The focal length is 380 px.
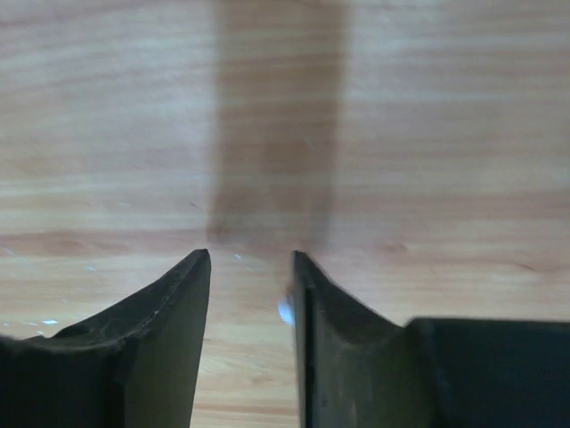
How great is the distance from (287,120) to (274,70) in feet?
0.05

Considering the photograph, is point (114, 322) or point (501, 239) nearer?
point (114, 322)

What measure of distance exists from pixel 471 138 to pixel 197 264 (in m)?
0.10

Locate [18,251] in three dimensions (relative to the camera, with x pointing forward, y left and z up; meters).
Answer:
(0.162, 0.119, -0.017)

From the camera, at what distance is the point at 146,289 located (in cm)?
9.9

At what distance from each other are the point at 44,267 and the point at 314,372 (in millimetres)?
145

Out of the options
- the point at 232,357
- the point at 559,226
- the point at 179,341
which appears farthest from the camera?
the point at 232,357

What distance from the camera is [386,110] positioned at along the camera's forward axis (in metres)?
0.12

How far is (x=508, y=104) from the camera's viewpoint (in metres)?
0.12

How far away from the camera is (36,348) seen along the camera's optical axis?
0.04 m

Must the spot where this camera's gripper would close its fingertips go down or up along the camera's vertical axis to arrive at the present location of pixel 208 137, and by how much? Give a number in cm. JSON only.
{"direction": "up", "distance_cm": 4.3}

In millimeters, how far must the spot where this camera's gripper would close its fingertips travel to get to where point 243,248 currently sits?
10

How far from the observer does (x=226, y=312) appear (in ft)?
0.60

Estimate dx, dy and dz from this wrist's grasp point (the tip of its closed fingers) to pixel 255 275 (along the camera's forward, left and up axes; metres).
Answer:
(0.018, -0.002, -0.010)

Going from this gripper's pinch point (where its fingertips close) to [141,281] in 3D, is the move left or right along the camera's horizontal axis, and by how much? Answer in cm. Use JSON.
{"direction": "left", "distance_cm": 5.1}

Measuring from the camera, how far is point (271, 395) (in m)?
0.23

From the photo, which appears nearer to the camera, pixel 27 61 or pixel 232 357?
pixel 27 61

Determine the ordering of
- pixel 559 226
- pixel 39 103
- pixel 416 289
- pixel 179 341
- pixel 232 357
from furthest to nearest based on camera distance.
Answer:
pixel 232 357
pixel 416 289
pixel 559 226
pixel 39 103
pixel 179 341

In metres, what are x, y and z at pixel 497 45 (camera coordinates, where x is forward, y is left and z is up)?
(0.110, -0.059, 0.047)

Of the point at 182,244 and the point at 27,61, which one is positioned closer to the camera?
the point at 27,61

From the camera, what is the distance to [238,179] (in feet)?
0.45

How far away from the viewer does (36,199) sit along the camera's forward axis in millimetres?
145

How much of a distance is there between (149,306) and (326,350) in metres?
0.04

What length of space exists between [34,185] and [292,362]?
0.495ft

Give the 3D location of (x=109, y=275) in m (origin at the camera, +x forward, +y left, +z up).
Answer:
(0.170, 0.081, -0.028)

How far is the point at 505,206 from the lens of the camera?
5.61 inches

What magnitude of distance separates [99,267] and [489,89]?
16.5 cm
